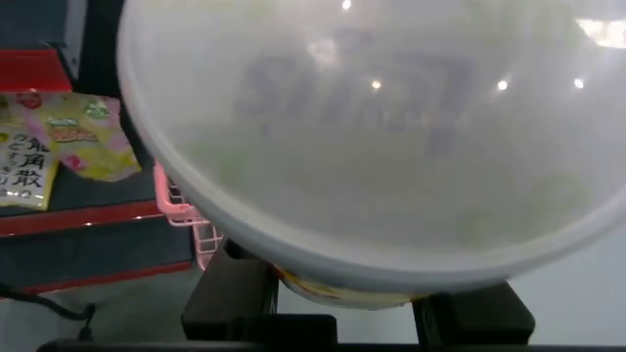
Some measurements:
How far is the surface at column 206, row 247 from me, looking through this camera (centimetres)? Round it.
Approximately 104 cm

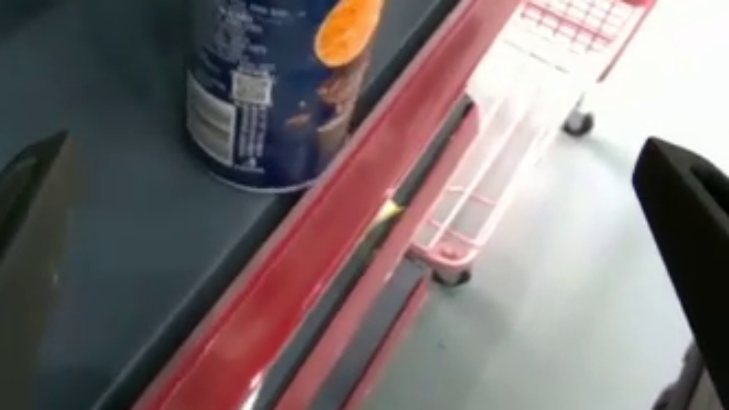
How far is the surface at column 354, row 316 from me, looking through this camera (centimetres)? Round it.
Approximately 75 cm

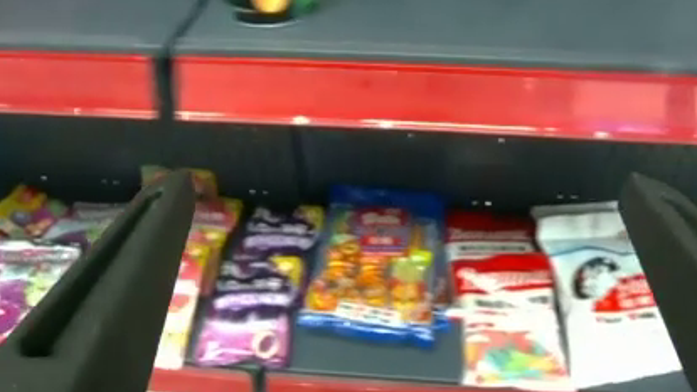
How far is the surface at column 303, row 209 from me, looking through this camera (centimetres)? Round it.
Approximately 80 cm

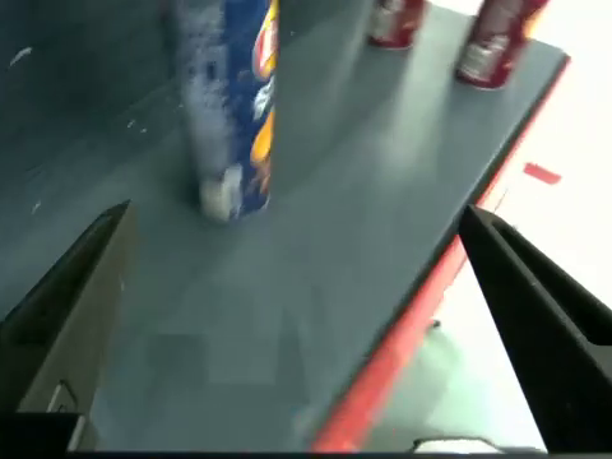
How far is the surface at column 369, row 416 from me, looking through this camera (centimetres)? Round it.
Approximately 30 cm

